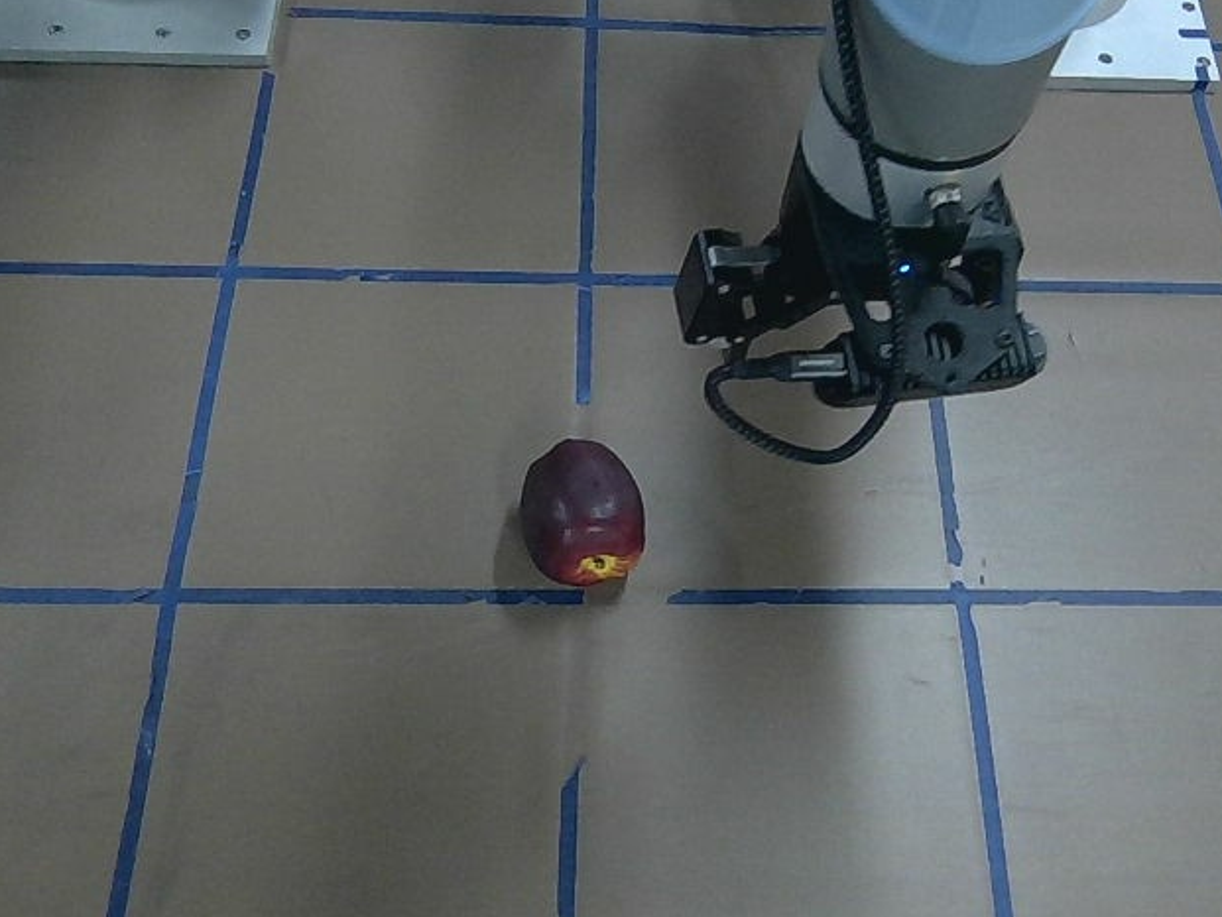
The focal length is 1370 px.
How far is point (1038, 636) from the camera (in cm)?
85.7
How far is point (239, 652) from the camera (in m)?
0.829
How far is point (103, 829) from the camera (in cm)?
77.0
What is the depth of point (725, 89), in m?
1.059
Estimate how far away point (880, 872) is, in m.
0.776
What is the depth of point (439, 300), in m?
0.956
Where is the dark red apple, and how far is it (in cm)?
(581, 504), 80.5 cm
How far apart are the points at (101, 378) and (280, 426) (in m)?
0.125
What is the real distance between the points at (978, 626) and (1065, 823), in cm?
12.5
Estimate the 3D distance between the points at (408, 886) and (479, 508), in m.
0.232
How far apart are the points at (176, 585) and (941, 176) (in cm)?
58.0
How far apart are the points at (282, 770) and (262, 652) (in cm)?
7.4
